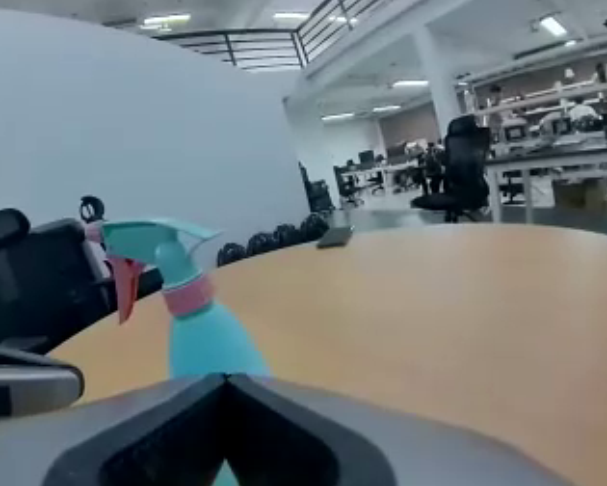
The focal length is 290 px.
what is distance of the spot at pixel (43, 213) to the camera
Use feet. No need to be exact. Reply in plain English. Estimated at 6 feet.
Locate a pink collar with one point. (187, 299)
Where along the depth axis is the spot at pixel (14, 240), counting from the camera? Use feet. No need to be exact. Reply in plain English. About 3 feet.
